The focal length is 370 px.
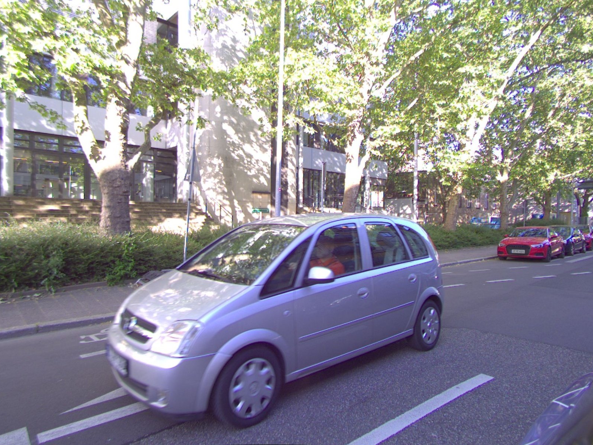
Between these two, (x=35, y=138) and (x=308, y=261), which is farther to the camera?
(x=35, y=138)

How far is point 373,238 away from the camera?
3948 mm

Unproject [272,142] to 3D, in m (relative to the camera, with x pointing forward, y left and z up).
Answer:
(21.08, 1.42, 4.44)

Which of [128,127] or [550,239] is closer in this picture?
[128,127]

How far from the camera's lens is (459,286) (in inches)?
352

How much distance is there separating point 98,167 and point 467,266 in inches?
480

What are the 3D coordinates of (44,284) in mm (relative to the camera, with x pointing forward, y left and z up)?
(6731, 4835, -1143)

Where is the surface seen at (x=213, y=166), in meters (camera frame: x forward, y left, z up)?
(18.72, 4.32, 2.78)

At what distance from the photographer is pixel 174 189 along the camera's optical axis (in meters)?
22.3

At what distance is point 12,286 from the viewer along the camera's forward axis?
6408 mm

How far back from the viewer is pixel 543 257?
54.4ft

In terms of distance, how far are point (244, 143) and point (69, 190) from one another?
36.6 ft

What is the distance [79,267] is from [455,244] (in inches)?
676

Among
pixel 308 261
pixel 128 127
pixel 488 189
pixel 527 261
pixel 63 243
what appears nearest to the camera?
pixel 308 261

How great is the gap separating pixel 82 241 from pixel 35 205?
798cm

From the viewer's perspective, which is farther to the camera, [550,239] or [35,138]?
[35,138]

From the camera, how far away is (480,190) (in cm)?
5080

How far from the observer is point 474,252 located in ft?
58.4

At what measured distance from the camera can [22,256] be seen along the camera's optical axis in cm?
651

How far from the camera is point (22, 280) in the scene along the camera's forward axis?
6521 millimetres

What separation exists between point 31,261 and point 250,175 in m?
13.9

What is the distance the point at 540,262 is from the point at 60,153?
2199 cm

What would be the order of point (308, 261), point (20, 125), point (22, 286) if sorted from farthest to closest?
point (20, 125) → point (22, 286) → point (308, 261)
